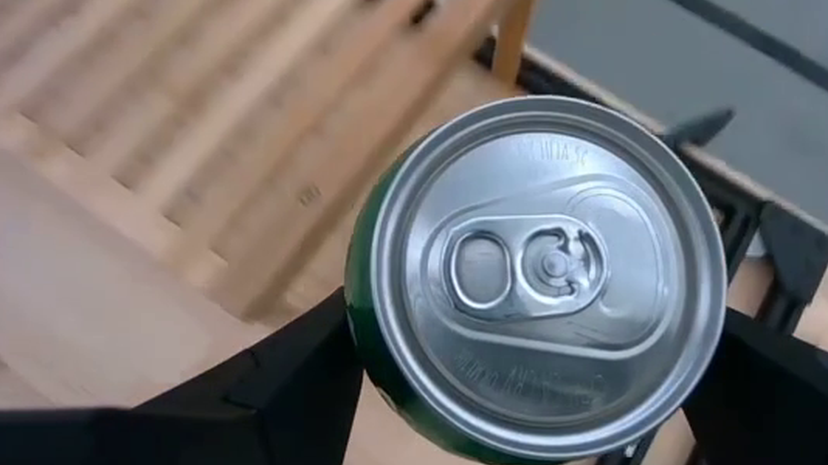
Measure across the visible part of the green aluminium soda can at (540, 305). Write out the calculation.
Real size: about 5.5 cm
Edge pixels: (490, 103), (578, 455)
Size in the image = sqrt((578 - 490)^2 + (455 - 103)^2) = 363 px
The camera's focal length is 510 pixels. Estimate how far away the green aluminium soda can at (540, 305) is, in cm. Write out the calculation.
Distance = focal length * real size / size in the image = 510 * 5.5 / 363 = 7.7 cm
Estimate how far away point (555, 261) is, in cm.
7.7
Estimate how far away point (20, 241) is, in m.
0.369
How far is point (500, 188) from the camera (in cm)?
8.0
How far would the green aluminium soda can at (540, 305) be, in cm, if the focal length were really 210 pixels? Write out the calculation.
Distance = focal length * real size / size in the image = 210 * 5.5 / 363 = 3.2 cm
